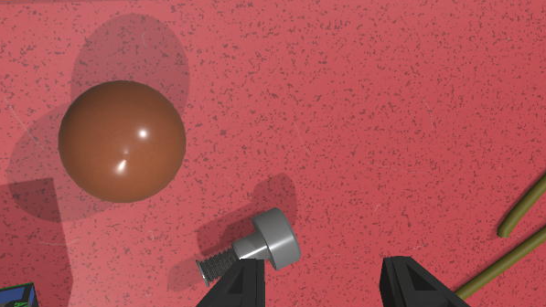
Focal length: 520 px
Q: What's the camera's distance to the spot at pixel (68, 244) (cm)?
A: 19.3
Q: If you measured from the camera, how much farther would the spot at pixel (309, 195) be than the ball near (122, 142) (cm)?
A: 6.7
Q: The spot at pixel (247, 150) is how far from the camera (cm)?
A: 20.5
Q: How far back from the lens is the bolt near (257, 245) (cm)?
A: 19.8
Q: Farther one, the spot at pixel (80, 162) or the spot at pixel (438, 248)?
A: spot at pixel (438, 248)
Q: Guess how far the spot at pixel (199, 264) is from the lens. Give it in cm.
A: 19.7
